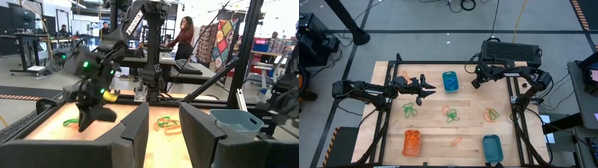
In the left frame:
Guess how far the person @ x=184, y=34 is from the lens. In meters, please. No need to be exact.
Approx. 2.74m.
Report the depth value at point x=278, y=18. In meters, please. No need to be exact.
Approx. 3.73m.
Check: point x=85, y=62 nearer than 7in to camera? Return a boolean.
False
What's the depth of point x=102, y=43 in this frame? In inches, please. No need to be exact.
Approx. 17in.
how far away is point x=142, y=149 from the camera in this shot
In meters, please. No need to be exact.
Approx. 0.08m.
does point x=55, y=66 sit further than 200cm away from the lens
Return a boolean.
True
